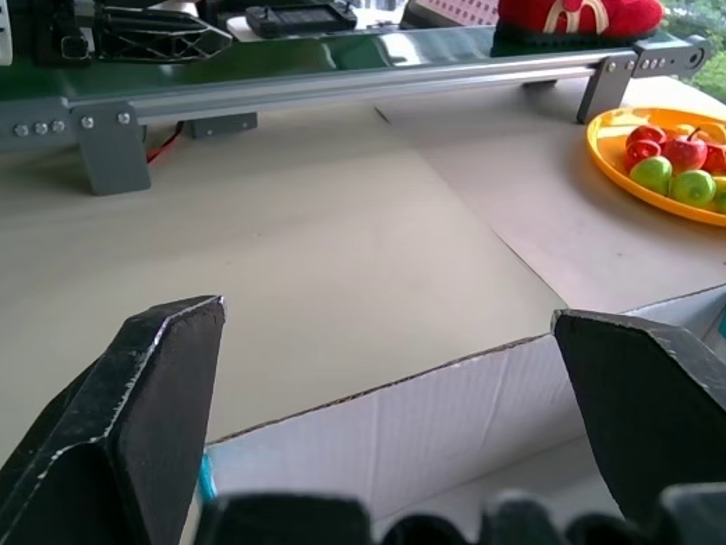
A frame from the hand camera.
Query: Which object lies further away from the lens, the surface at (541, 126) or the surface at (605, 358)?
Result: the surface at (541, 126)
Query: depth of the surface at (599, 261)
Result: 36.2 centimetres
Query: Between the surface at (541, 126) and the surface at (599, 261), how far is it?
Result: 19.9 centimetres
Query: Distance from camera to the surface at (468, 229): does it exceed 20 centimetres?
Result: yep
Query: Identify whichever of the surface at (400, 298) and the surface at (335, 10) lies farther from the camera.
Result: the surface at (335, 10)
